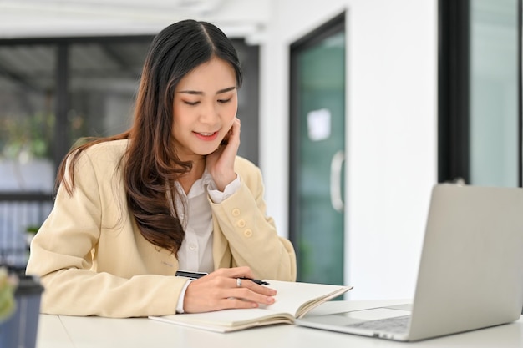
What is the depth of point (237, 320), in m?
1.31
